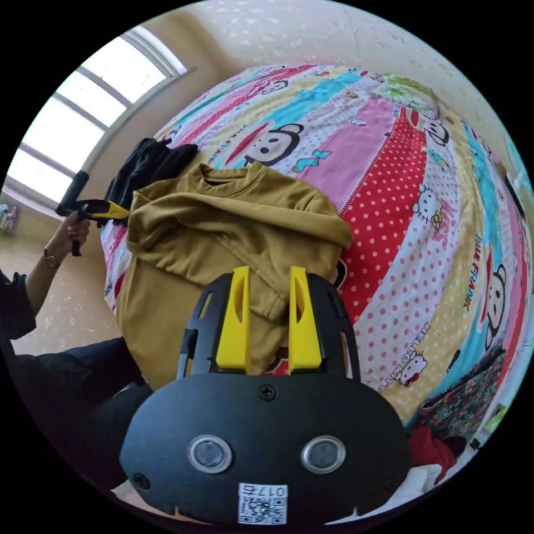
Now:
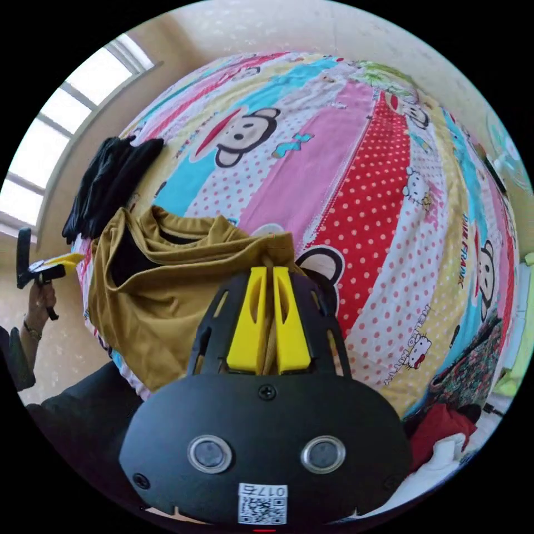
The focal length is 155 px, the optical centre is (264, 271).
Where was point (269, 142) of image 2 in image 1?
[291, 157]
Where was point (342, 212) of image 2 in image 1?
[349, 225]
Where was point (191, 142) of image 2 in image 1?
[222, 151]
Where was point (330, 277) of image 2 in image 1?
[332, 282]
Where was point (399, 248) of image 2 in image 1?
[403, 263]
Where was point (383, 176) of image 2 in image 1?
[394, 192]
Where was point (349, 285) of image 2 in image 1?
[349, 293]
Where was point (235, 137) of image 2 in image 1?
[261, 150]
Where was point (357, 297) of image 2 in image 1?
[356, 305]
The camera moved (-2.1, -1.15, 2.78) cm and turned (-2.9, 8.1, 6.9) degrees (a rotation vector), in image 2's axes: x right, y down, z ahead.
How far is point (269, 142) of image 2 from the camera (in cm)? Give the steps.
In image 1: (291, 157)
Lens distortion: too large to triangulate
Depth by eye ≈ 23.8 cm
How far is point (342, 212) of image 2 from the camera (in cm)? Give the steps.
In image 1: (349, 225)
Lens distortion: too large to triangulate
Depth by eye ≈ 19.9 cm
